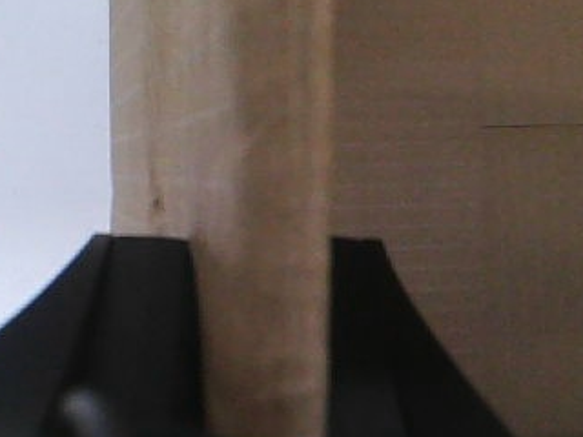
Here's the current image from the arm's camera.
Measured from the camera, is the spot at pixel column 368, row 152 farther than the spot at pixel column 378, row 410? Yes
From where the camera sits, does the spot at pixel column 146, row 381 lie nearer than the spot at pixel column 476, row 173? Yes
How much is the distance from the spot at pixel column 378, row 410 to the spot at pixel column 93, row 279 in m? 0.035 metres
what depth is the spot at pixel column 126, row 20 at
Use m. 0.235 metres
